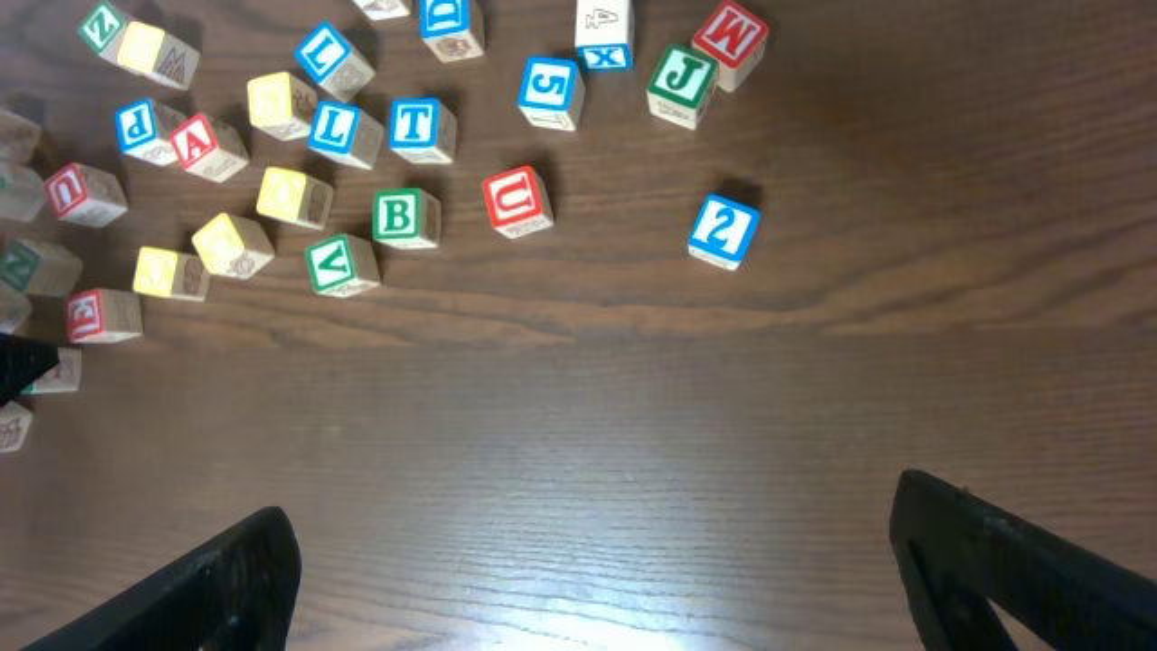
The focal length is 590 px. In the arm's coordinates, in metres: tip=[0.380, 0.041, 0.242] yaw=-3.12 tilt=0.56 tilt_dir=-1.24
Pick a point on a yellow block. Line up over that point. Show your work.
Yellow block: pixel (158, 261)
Going straight down, the gripper lands at: (656, 428)
Error right in the image ≈ -0.318 m
Error up in the image ≈ 0.104 m
Image right, in the arm's axes = (cos(yaw), sin(yaw)) = (cos(-3.12), sin(-3.12)) = (-1.000, -0.022)
Image up, in the arm's axes = (-sin(yaw), cos(yaw)) = (0.022, -1.000)
Move = error right · image right + error up · image up = -0.318 · (-1.000, -0.022) + 0.104 · (0.022, -1.000) = (0.320, -0.097) m
Goal = tip + move = (0.380, 0.041) + (0.320, -0.097) = (0.700, -0.056) m
Distance to move = √(0.320² + (-0.097)²) = 0.334 m
Lined up already (within 0.02 m)? 0.334 ≥ 0.02, so no
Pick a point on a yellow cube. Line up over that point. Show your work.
Yellow cube: pixel (295, 199)
Going straight down, the gripper lands at: (656, 428)
Error right in the image ≈ -0.217 m
Error up in the image ≈ 0.138 m
Image right, in the arm's axes = (cos(yaw), sin(yaw)) = (cos(-3.12), sin(-3.12)) = (-1.000, -0.022)
Image up, in the arm's axes = (-sin(yaw), cos(yaw)) = (0.022, -1.000)
Move = error right · image right + error up · image up = -0.217 · (-1.000, -0.022) + 0.138 · (0.022, -1.000) = (0.220, -0.133) m
Goal = tip + move = (0.380, 0.041) + (0.220, -0.133) = (0.600, -0.092) m
Distance to move = √(0.220² + (-0.133)²) = 0.257 m
Lined up already (within 0.02 m)? 0.257 ≥ 0.02, so no
